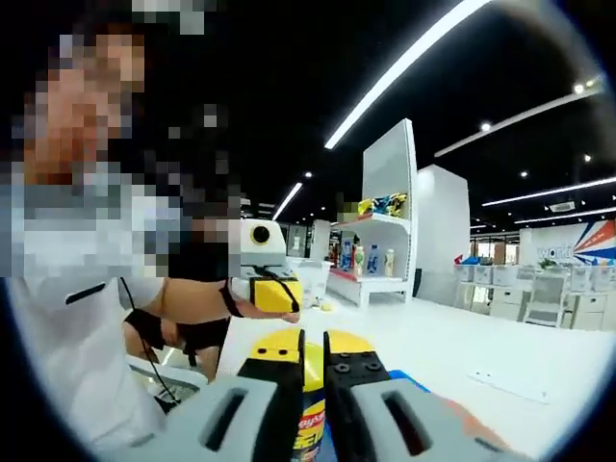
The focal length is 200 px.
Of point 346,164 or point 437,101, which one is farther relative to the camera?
point 346,164

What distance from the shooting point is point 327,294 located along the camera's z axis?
1379mm

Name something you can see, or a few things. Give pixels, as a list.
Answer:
- chip container (311, 408)

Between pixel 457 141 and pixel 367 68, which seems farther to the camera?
pixel 457 141

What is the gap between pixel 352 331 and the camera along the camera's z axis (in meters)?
0.701

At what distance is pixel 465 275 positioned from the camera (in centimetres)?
216.6

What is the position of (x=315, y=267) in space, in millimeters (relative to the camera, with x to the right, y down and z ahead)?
(-26, 204, 1165)

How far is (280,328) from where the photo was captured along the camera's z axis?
26.62 inches

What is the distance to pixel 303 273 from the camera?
3.768ft

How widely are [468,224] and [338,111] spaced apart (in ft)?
9.248

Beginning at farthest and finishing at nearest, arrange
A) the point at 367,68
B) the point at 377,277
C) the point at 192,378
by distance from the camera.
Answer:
the point at 367,68 > the point at 377,277 > the point at 192,378

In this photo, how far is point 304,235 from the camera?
233.59 inches

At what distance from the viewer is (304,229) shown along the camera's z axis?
19.557 feet

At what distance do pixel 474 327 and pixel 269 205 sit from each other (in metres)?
5.491

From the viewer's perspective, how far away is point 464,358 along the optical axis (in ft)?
1.308

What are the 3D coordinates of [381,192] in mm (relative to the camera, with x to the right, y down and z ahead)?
(507, -326, 1594)

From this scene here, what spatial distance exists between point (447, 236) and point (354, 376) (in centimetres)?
318.5

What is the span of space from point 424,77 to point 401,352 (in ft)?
8.325
